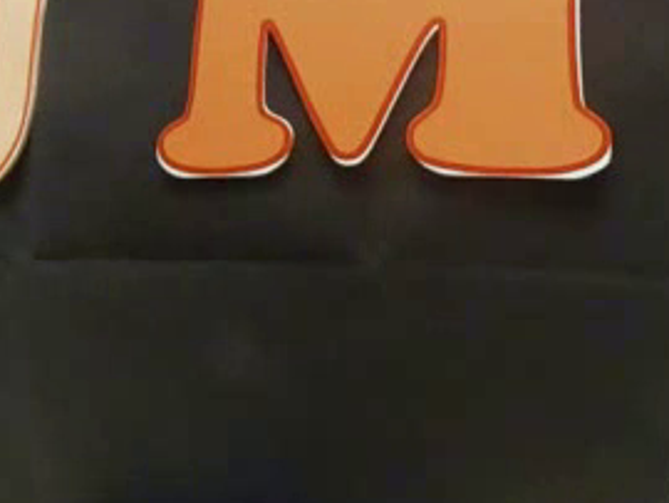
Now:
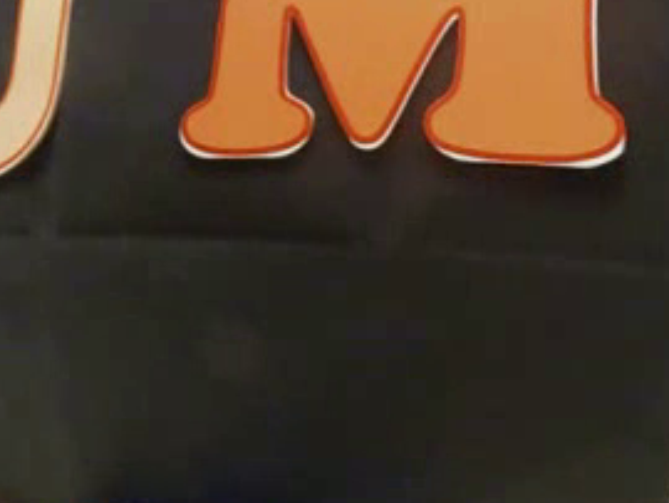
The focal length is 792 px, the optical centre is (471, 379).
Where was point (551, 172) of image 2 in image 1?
[536, 184]
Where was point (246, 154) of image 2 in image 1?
[225, 173]
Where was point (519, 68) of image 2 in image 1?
[501, 78]
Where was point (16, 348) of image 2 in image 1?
out of view
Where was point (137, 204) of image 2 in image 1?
[115, 225]
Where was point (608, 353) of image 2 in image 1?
[599, 365]
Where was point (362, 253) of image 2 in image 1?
[347, 270]
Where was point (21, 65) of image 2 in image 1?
out of view
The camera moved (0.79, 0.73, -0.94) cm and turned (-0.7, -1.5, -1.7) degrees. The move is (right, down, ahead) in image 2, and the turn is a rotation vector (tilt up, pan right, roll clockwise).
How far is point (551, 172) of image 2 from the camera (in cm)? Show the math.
Match in image 1: (536, 184)
Lens distortion: too large to triangulate
Depth ≈ 60.4 cm
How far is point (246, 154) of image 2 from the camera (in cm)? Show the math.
Match in image 1: (225, 173)
Lens distortion: too large to triangulate
Depth ≈ 64.6 cm
